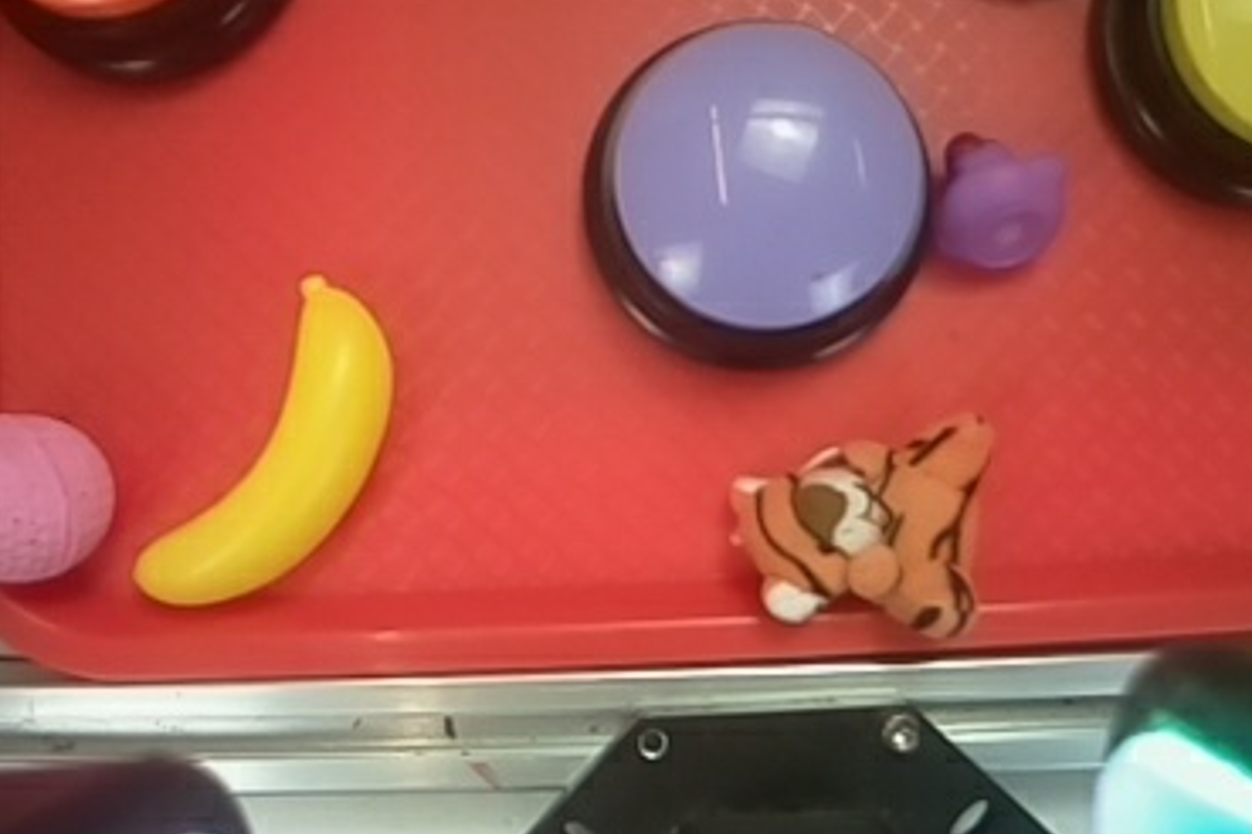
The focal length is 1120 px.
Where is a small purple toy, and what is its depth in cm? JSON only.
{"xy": [1002, 201], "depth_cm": 27.0}
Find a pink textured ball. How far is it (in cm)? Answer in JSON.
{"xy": [18, 493], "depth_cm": 24.8}
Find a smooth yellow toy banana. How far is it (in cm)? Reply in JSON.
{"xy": [283, 452], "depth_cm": 26.2}
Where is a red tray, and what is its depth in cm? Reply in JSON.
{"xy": [456, 327], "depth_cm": 28.8}
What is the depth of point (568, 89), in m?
0.29
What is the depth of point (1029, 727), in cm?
28.2
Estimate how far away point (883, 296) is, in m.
0.27
